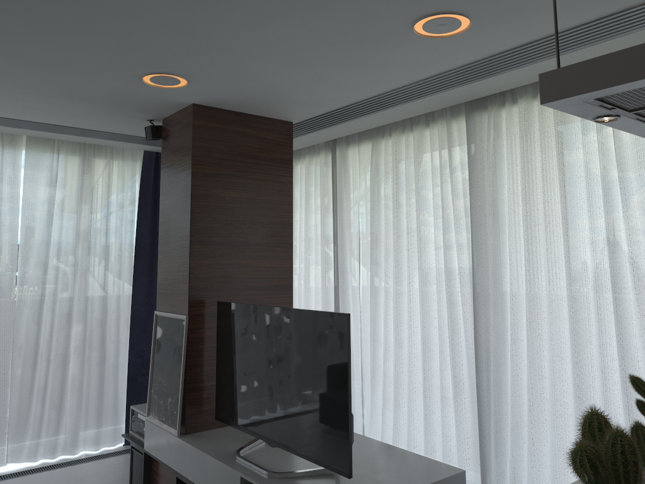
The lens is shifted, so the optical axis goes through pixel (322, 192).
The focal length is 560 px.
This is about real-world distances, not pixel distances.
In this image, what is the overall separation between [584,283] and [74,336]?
386 cm

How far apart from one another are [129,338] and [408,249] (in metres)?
2.57

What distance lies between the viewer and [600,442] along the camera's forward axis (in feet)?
4.47

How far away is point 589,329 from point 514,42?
158 cm

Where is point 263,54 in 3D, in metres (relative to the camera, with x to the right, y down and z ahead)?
(-0.29, -0.69, 2.78)

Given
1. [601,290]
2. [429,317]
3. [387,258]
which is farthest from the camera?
[387,258]

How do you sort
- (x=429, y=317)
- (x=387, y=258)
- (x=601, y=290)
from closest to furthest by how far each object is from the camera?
1. (x=601, y=290)
2. (x=429, y=317)
3. (x=387, y=258)

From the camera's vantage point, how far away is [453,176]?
3764 millimetres

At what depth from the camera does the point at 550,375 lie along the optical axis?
3112mm

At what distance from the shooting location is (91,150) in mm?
4826

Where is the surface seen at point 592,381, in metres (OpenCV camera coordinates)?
(1.43, 1.01, 2.96)

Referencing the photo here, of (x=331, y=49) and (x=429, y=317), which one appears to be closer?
(x=331, y=49)

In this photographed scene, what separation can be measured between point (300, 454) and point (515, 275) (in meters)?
1.62

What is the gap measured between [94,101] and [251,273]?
1.50m

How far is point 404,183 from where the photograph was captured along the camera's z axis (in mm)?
4178

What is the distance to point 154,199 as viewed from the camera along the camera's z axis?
512 cm

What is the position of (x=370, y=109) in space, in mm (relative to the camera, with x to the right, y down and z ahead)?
(321, -559, 3752)

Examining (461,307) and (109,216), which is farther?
(109,216)

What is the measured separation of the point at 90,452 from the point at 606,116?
15.8 ft

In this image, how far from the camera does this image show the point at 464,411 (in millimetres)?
3578

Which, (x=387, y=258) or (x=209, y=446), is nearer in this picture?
(x=209, y=446)

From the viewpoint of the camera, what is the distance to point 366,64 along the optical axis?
2.93m

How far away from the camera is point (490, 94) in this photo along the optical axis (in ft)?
11.3
